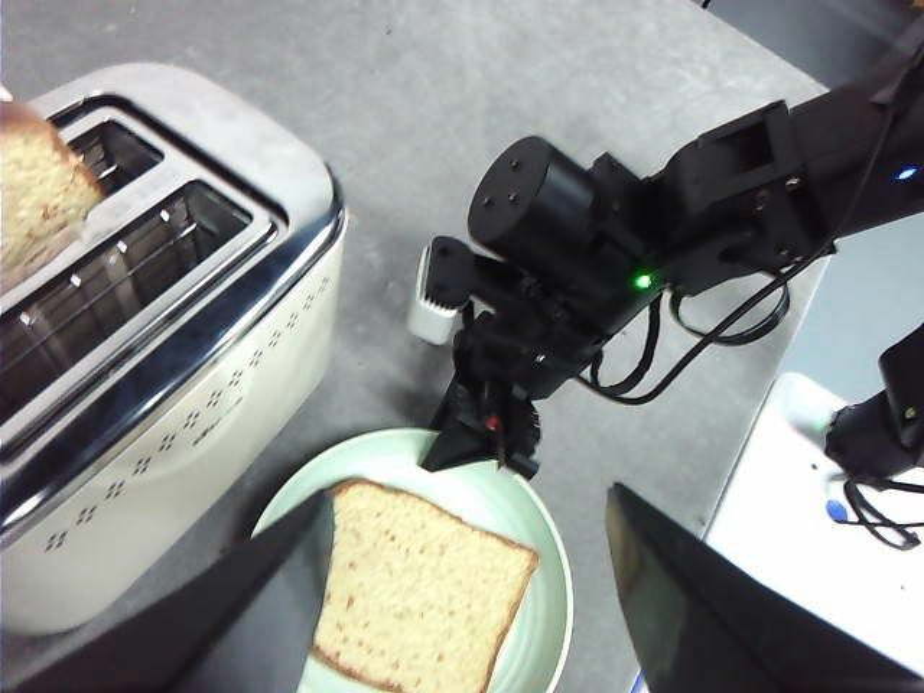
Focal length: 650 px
up or down, end-effector frame, gripper line to the plate at pixel (558,576), how far
Round it. down: 9 inches
up or down, end-effector frame, gripper line to the bread at pixel (417,592), how far
Round it. down: 9 inches
What lateral offset separates the plate at pixel (558,576) from the gripper's fingertips? Round it. right: 2 inches
What is the remaining forward travel for the fingers to reach the bread at pixel (417,592)? Round it. 9 inches
Left or right of the claw is the bread at pixel (417,592)? left
